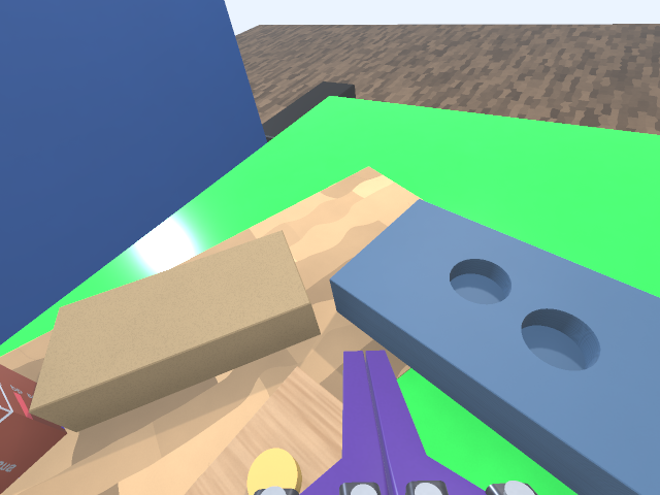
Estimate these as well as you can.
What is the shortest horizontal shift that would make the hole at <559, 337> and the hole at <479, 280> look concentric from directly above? 5.2cm
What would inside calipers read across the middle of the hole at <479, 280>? 3.7cm
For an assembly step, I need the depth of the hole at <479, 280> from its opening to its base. 1.6cm
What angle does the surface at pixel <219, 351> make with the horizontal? 90 degrees
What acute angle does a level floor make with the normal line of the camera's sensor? 45 degrees
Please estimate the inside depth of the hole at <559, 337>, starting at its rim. 1.9cm
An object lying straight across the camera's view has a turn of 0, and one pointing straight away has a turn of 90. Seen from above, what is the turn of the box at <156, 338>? 20 degrees
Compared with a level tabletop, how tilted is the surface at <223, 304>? 0 degrees
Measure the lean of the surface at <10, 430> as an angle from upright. 0 degrees
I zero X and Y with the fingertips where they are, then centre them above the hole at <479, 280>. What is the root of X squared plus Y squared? 11.8cm
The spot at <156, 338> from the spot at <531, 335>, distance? 23.9cm
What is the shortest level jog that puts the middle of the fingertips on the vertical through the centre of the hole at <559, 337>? 11.6cm
